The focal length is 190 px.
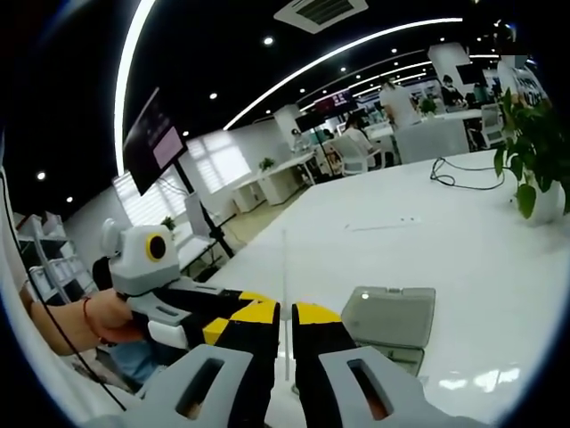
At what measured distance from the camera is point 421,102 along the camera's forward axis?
6.054 ft

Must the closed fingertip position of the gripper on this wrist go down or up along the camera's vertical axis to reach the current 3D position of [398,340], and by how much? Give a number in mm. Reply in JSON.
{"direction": "down", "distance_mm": 118}

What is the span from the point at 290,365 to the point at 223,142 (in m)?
6.099

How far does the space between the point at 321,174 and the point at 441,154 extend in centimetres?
361.7

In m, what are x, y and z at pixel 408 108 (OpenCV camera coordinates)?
(1.412, -1.264, 1.549)

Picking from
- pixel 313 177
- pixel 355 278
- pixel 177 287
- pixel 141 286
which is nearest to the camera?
pixel 141 286

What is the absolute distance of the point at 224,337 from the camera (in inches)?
2.39

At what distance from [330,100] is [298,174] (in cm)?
236.9

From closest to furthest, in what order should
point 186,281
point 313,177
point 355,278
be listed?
point 186,281
point 355,278
point 313,177

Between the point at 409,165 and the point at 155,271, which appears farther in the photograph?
the point at 409,165

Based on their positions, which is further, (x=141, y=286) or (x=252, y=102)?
(x=252, y=102)

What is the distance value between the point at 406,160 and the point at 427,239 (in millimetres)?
761

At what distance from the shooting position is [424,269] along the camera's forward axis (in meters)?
0.307

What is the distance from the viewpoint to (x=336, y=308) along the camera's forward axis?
0.350m

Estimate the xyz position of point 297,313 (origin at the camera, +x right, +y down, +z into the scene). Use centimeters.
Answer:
(0.6, 5.2, 9.4)

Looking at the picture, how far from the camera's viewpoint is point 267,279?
1.845 feet

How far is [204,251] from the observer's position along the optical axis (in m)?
0.795

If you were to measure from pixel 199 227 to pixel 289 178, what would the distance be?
11.866 ft

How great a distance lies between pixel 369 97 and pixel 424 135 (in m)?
5.997

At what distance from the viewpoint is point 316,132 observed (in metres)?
3.492

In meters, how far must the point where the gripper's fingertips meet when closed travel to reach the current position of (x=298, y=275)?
0.404

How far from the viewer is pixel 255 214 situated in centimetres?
447.5

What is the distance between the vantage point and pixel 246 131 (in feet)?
19.336

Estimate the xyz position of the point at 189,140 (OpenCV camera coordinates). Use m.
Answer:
(-2.836, -2.298, 4.710)

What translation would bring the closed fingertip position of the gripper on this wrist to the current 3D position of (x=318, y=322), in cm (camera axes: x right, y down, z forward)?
(1.2, -1.0, -4.3)

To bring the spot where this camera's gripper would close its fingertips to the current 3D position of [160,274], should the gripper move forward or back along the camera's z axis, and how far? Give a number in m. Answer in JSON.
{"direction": "forward", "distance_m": 0.026}

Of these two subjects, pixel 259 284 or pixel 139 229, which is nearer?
pixel 139 229
